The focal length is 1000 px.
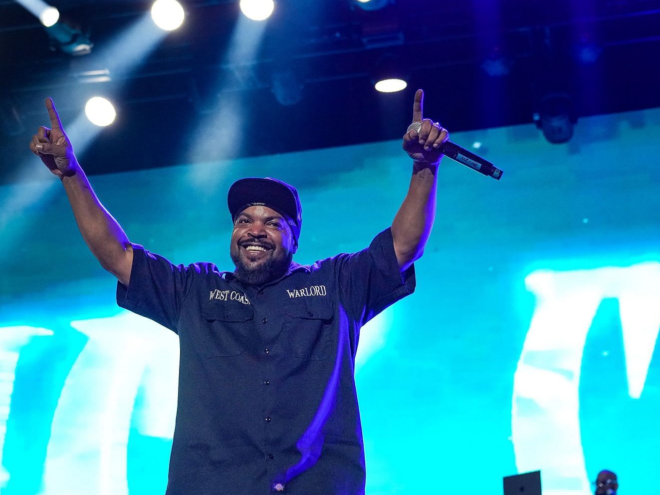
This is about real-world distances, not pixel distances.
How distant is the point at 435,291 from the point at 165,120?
6.44ft

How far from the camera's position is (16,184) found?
249 inches

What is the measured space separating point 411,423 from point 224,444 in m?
3.57

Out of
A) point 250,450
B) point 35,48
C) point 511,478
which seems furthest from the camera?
point 35,48

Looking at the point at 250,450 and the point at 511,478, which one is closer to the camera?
the point at 250,450

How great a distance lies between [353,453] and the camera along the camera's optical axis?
209 centimetres

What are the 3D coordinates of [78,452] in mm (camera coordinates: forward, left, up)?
(5651, 1444, -1177)

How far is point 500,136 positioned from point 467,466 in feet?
6.41

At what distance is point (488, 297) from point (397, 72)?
1.35 m

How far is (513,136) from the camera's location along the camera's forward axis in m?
5.97

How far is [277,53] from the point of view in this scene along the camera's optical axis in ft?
18.1

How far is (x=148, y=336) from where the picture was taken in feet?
19.0

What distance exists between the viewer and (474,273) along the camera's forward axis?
5723 millimetres

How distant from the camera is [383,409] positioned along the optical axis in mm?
5548

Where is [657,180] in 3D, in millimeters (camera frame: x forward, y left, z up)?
(5796, -1863, 379)

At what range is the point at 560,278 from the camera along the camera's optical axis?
5649mm

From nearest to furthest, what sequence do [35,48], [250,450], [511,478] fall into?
[250,450] < [511,478] < [35,48]

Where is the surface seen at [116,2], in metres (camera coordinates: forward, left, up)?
(5.18, 1.11, 1.28)

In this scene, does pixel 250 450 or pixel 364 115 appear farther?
pixel 364 115

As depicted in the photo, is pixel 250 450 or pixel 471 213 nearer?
pixel 250 450

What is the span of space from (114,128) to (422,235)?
4216mm

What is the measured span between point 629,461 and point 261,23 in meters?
3.01

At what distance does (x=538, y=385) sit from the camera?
5.46 meters
